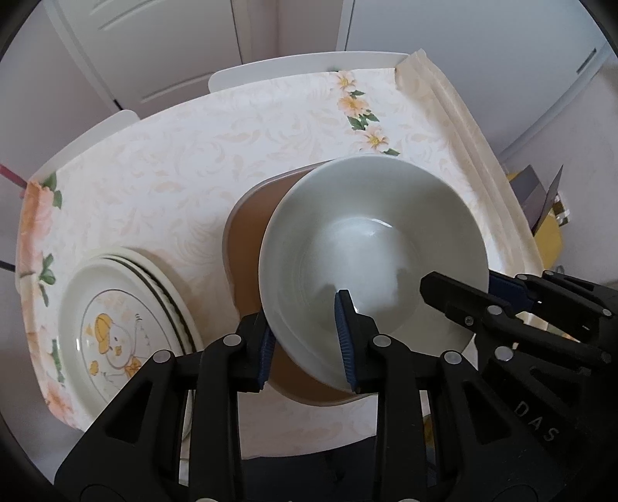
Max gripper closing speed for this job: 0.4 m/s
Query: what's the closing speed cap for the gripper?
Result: 0.4 m/s
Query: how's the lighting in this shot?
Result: Soft indoor light, fairly even, with a few glossy reflections on the dishware.
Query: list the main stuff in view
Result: white bowl, brown tray, stacked plates, floral tablecloth, black gripper, white doors
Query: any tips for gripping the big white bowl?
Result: Pinch it gently by the rim and keep it level so it doesn't slip or chip.
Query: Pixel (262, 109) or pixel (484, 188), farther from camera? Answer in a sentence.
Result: In this photo, of pixel (262, 109) and pixel (484, 188), the more distant one is pixel (262, 109).
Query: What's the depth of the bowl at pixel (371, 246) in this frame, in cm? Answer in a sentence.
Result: By my estimate, the bowl at pixel (371, 246) is 14.1 centimetres from the camera.
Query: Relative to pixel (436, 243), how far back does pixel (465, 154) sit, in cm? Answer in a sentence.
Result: Pixel (465, 154) sits deeper in the scene than pixel (436, 243), by 5.6 centimetres.
